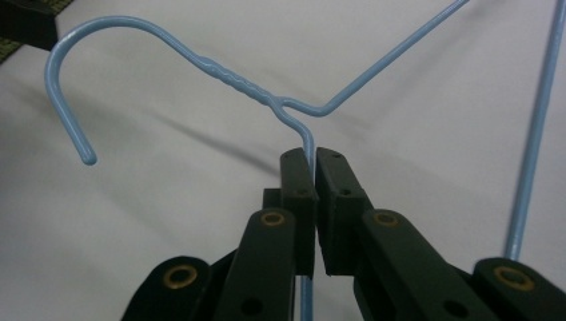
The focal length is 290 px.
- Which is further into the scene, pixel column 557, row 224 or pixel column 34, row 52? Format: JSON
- {"estimate": "pixel column 34, row 52"}
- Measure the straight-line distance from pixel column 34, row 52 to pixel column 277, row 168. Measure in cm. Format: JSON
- {"estimate_cm": 22.6}
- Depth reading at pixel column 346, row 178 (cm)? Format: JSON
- {"estimate_cm": 8.3}
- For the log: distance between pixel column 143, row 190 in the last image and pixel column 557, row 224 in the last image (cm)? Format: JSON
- {"estimate_cm": 20.4}
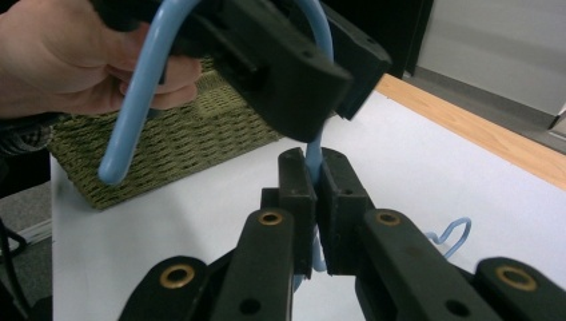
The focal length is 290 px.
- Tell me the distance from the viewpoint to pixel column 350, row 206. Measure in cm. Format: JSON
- {"estimate_cm": 7.8}
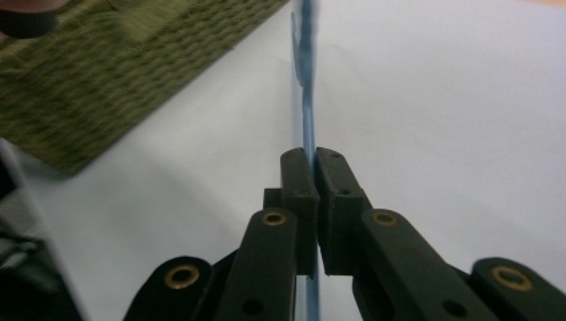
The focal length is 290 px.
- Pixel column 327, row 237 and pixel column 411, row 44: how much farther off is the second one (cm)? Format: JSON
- {"estimate_cm": 22.8}
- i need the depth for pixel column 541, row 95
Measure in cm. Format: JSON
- {"estimate_cm": 24.4}
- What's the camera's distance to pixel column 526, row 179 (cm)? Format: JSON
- {"estimate_cm": 21.1}
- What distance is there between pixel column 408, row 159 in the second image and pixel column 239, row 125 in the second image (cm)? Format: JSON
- {"estimate_cm": 22.2}
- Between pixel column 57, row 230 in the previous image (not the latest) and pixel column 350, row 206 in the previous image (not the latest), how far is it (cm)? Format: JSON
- {"estimate_cm": 36.0}
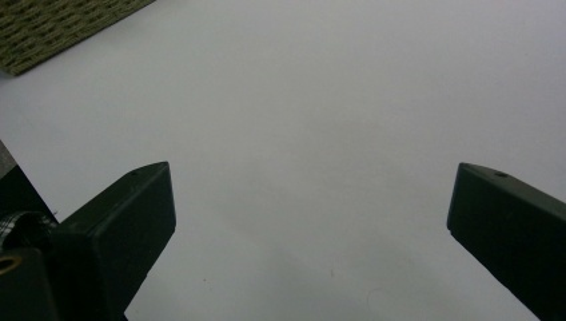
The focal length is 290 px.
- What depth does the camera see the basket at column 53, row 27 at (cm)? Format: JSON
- {"estimate_cm": 33.7}
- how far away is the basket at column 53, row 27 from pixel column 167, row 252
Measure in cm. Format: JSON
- {"estimate_cm": 32.0}
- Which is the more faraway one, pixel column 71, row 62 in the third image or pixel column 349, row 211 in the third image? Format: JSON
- {"estimate": "pixel column 71, row 62 in the third image"}
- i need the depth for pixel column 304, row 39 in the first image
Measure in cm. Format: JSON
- {"estimate_cm": 19.1}
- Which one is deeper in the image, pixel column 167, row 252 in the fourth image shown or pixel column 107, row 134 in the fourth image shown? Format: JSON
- {"estimate": "pixel column 107, row 134 in the fourth image shown"}
